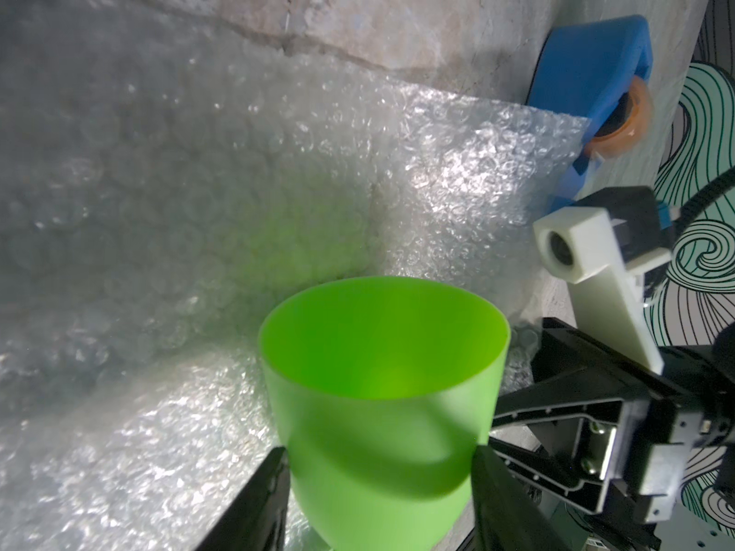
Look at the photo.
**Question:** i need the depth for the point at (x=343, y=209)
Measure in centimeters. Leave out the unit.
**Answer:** 12.8

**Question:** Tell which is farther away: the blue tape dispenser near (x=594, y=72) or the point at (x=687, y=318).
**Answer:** point at (x=687, y=318)

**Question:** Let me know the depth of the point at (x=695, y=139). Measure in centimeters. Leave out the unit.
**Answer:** 47.1

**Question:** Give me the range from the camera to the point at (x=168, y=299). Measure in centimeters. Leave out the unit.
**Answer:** 9.9

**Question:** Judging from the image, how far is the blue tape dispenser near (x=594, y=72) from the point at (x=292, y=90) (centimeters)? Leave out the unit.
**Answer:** 16.7

